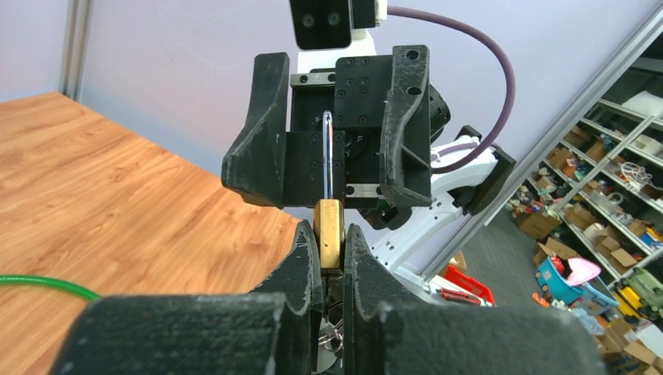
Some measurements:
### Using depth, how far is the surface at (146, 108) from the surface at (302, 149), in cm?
76.9 cm

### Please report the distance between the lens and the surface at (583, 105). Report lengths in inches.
26.5 in

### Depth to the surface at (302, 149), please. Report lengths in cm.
21.8 cm

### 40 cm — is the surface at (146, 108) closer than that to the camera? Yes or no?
no

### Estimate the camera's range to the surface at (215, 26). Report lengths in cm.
72.2 cm

